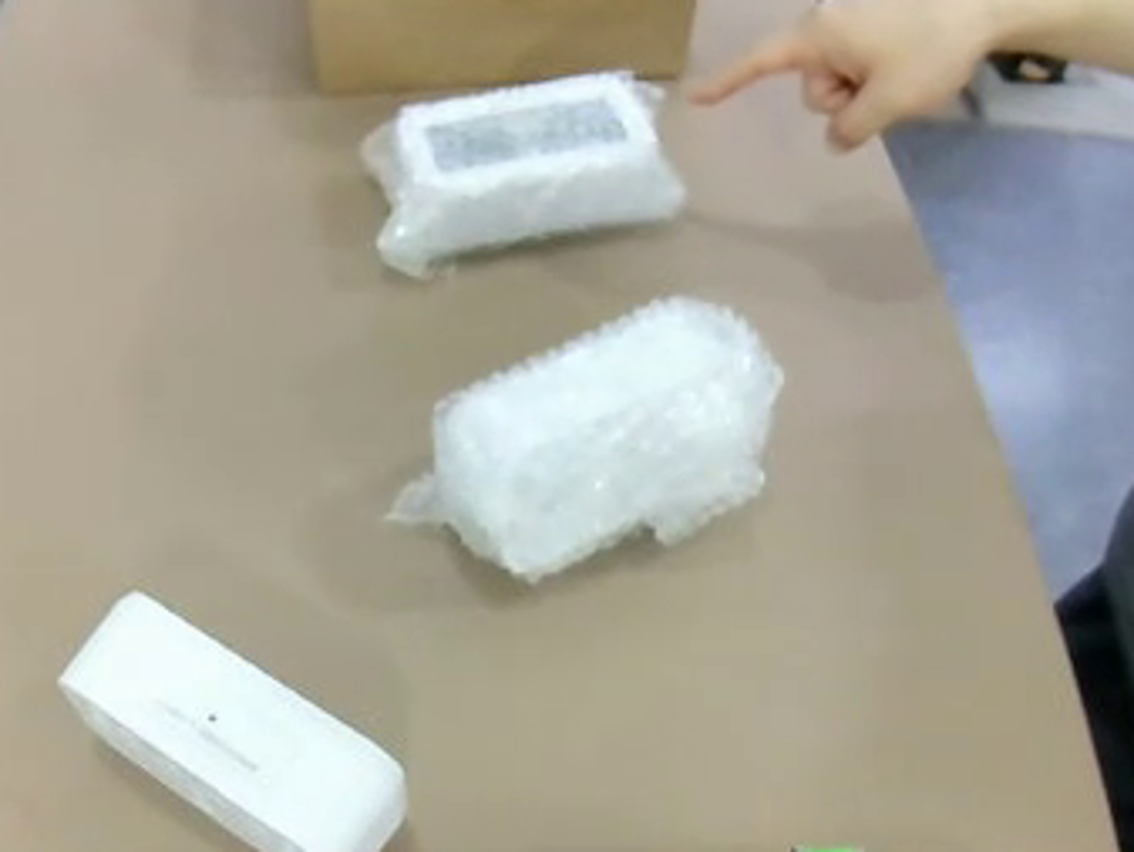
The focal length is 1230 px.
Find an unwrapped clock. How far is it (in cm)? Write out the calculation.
Pixel: (237, 745)
Opposite edges: (87, 637), (385, 846)
Span in the image = sqrt((385 - 87)**2 + (846 - 637)**2) = 364 px
True span ~ 13.8 cm
Depth = focal length * true span / span in the image = 1230 * 13.8 / 364 = 46.6 cm
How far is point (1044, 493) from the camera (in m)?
1.757
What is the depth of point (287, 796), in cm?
42.9
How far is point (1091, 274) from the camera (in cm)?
201.5
